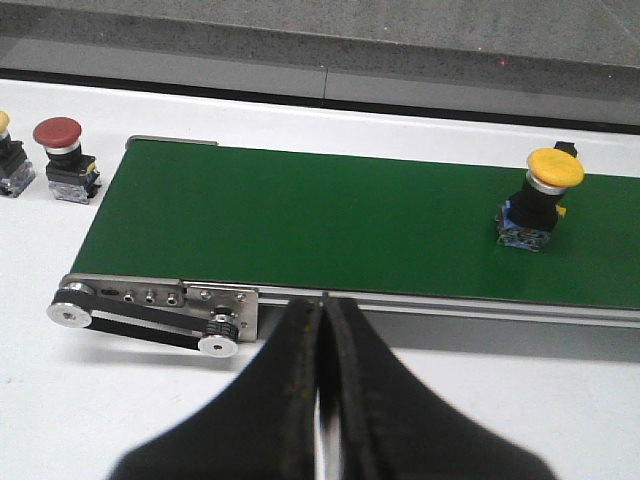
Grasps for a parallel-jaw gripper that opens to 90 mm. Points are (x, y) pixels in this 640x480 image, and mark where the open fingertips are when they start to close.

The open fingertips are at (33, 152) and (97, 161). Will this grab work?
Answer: Yes

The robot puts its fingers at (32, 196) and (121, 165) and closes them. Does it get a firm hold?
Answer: No

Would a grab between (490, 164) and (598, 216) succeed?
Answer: Yes

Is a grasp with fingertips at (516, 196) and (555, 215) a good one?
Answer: No

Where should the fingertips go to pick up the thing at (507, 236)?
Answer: [[499, 178], [579, 215]]

